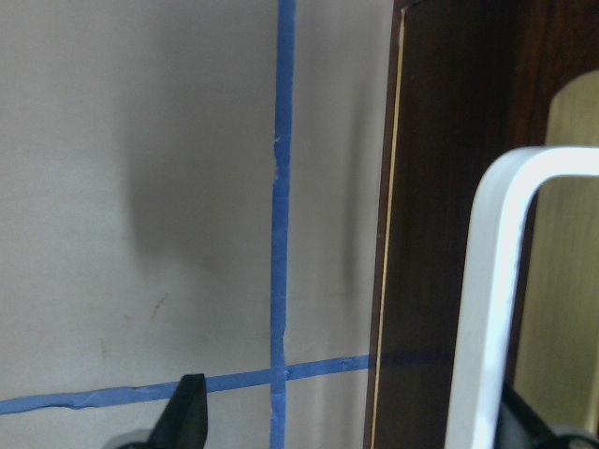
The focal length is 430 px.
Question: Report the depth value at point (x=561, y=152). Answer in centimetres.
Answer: 12.0 centimetres

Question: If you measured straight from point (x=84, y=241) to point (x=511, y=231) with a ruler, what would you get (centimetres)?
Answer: 20.3 centimetres

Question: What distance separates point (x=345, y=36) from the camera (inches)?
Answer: 9.9 inches

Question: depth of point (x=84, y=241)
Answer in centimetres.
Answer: 22.8 centimetres

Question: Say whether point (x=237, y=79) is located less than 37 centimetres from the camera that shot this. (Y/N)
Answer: Y

